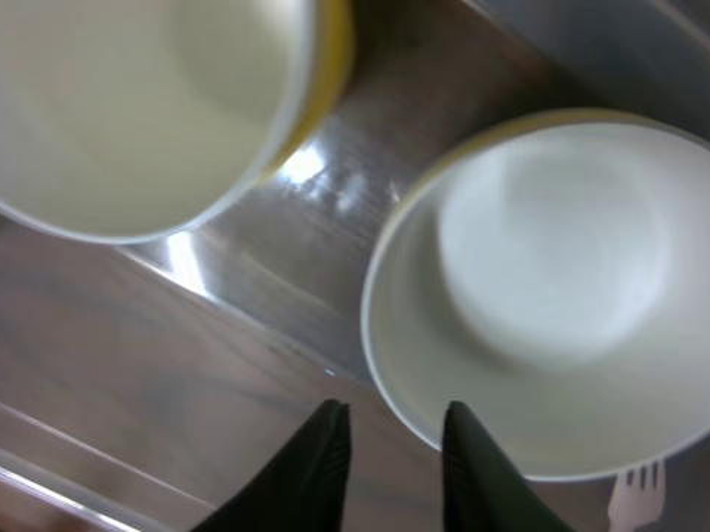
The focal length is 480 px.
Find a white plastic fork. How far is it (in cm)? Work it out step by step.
Pixel: (636, 507)
Opposite edges: (613, 496), (664, 496)
Size in the image = 664 - 613 = 51 px
Physical size: about 2.8 cm
Depth = focal length * physical size / size in the image = 480 * 2.8 / 51 = 26.4 cm
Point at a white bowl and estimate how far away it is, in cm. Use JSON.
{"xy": [599, 327], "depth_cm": 21.0}
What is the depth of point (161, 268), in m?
0.213
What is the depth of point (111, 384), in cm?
24.1
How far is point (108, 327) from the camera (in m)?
0.227
